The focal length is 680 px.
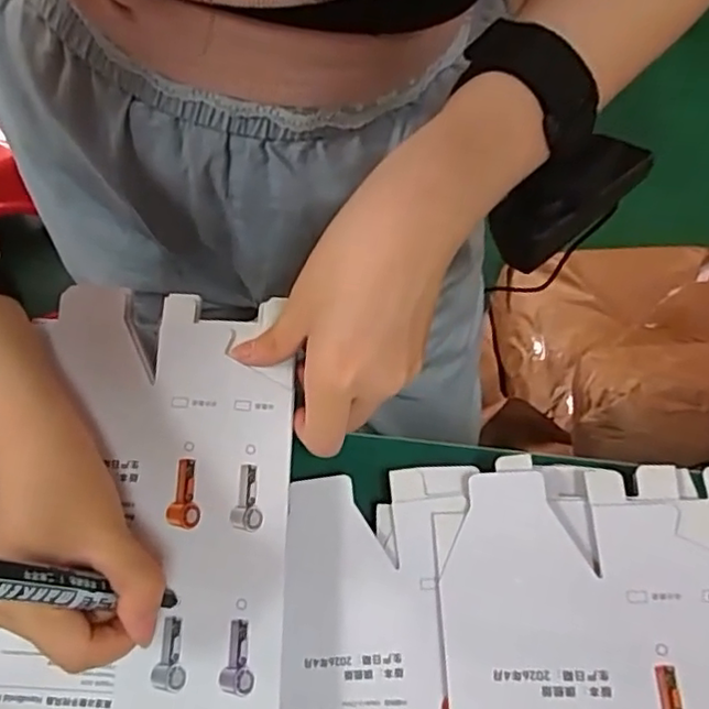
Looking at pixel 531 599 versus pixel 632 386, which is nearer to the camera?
pixel 531 599

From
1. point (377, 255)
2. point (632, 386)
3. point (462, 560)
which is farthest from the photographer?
point (632, 386)

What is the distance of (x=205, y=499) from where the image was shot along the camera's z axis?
30.8 centimetres

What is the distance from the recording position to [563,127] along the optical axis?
30.6cm

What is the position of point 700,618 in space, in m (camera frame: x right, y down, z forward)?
(0.145, 0.113, 0.300)

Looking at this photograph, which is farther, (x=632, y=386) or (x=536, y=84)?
(x=632, y=386)

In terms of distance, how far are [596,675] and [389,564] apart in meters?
0.098

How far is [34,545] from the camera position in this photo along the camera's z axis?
0.235m

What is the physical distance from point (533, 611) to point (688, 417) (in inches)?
24.39

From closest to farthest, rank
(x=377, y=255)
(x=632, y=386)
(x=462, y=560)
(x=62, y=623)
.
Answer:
(x=62, y=623), (x=377, y=255), (x=462, y=560), (x=632, y=386)

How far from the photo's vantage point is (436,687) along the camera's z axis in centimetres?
29.8

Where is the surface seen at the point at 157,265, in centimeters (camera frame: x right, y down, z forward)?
(-14.3, -6.3, 48.7)

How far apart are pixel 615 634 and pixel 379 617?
101 millimetres

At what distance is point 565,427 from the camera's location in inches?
39.89

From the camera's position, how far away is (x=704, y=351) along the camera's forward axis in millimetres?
921

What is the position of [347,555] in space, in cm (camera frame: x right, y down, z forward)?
(-0.4, 10.0, 32.9)

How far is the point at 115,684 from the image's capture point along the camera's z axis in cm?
27.0

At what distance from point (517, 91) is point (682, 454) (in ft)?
2.125

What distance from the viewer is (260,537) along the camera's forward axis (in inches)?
11.98

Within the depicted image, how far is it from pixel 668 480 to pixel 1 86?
1.362ft

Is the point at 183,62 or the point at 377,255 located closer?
the point at 377,255

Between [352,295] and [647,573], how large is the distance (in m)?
0.178

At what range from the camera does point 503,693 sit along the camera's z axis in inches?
11.37
